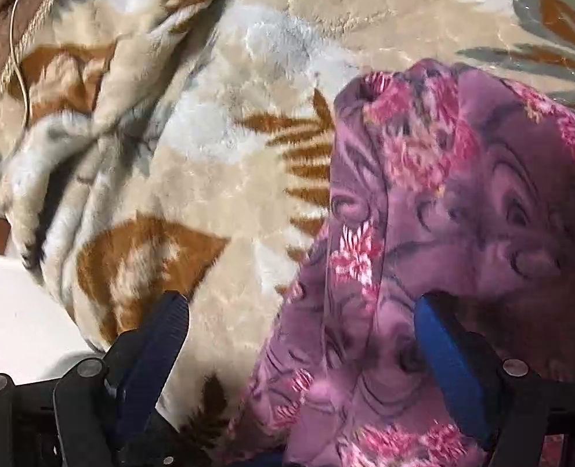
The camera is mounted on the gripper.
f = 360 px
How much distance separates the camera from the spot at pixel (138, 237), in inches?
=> about 9.1 inches
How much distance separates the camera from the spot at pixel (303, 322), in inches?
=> about 6.6 inches
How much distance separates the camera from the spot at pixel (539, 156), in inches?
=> about 3.9 inches
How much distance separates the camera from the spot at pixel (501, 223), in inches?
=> about 4.2 inches
